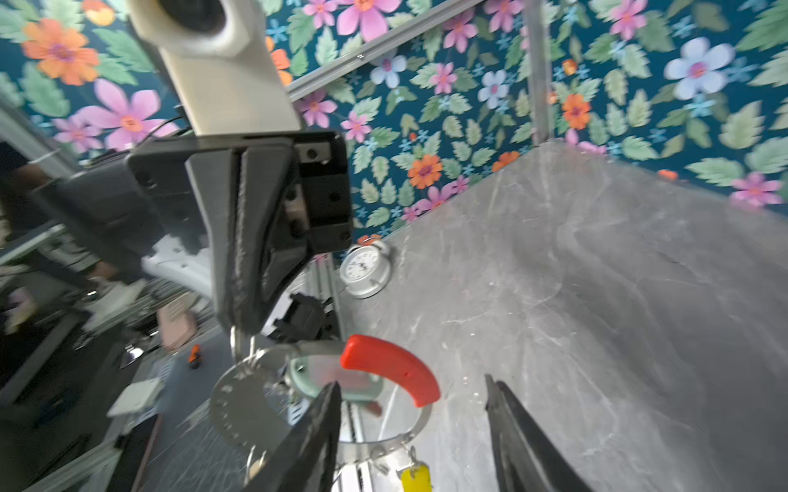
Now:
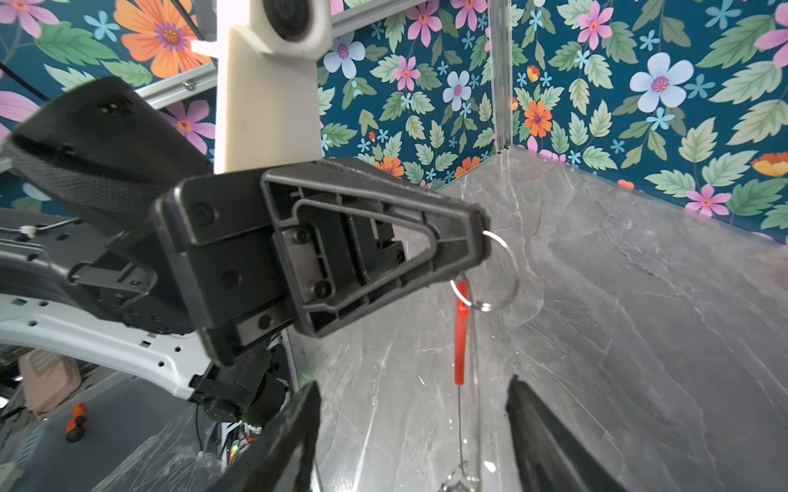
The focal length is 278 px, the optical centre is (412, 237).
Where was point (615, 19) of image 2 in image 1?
[648, 8]
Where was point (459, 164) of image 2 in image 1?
[496, 158]
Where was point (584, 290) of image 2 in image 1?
[603, 275]
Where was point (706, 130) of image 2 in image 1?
[748, 114]
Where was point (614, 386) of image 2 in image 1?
[618, 360]
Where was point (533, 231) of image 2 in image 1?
[561, 221]
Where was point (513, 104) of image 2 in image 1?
[551, 98]
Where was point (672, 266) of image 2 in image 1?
[700, 255]
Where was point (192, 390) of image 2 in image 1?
[274, 328]
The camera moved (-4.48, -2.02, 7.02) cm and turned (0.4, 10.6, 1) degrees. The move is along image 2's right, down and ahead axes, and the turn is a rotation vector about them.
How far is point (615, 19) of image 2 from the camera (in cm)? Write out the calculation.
In image 1: (648, 8)
Lens distortion: small, but non-square pixels can throw off triangulation
Estimated depth ≈ 47.5 cm
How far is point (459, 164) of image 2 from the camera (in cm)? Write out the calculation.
In image 1: (496, 158)
Lens distortion: small
Without the rotation = (496, 158) rotated by (-0.4, -10.6, -1) degrees = (441, 162)
Parallax in x = 441 - 459 = -18 px
Pixels from centre = 441 - 412 = 29 px
Depth = (focal length × move right - pixels from centre × move ahead) / parallax = (278 × (-4.48) - 29 × 7.02) / (-18) = (-1245.44 - 203.58) / (-18) = -1449.02 / (-18) = 80.5 cm
